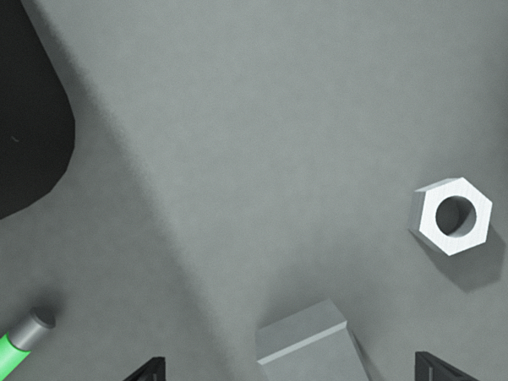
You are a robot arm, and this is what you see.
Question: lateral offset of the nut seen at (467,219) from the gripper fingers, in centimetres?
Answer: 7.0 cm right

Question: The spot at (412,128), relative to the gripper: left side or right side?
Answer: right

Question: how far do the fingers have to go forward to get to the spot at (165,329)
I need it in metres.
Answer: 0.017 m

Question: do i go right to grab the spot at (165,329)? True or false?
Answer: false

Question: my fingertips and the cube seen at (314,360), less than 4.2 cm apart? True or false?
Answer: true

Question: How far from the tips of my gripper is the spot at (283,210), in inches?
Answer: 2.3 in

